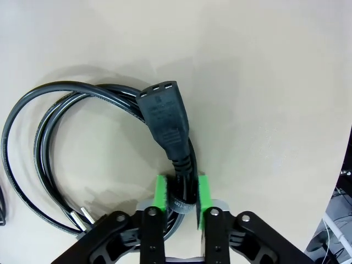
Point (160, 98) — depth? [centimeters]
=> about 10.1 centimeters
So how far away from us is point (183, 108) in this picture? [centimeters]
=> about 10.7 centimeters
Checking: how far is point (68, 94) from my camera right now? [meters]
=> about 0.124 meters
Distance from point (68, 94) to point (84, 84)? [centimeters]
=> about 2.3 centimeters
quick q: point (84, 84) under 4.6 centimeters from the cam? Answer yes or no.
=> no
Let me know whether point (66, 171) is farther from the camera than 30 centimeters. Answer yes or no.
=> no
